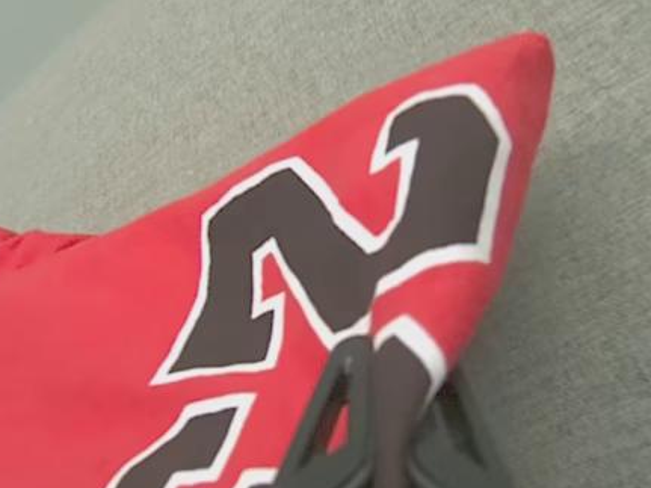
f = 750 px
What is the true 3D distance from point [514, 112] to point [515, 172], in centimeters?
1.1 centimeters
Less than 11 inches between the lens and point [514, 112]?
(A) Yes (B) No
A
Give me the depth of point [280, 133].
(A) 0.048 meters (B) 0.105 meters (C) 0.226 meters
C
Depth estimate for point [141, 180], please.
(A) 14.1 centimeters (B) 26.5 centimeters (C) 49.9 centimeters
B
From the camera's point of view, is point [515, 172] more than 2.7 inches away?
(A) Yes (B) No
A
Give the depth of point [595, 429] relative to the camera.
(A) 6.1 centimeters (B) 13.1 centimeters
B
